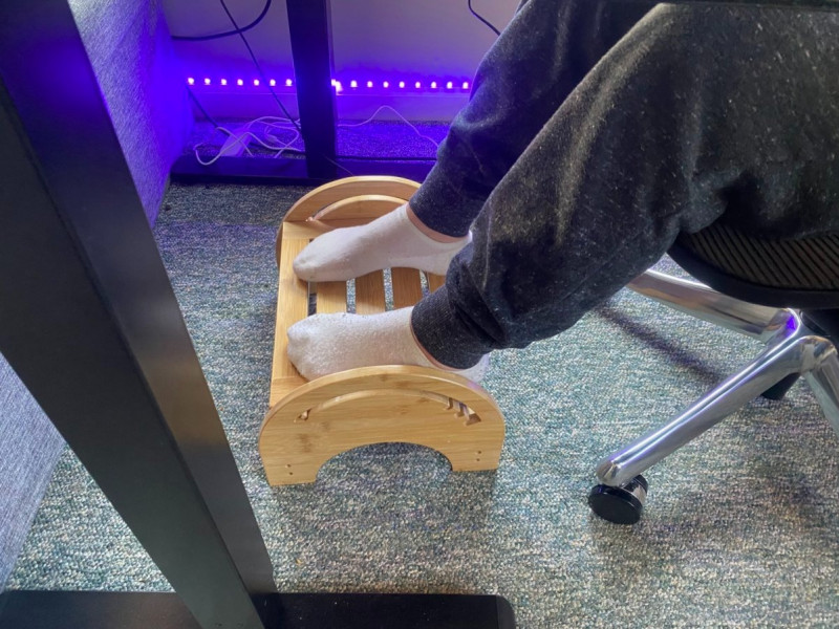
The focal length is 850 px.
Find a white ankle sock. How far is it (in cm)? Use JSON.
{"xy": [360, 344], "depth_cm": 99.7}
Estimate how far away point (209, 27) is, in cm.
155.4
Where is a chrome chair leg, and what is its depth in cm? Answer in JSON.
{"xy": [711, 304], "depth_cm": 117.2}
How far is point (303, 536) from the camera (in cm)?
103.0
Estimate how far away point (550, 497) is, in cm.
106.8
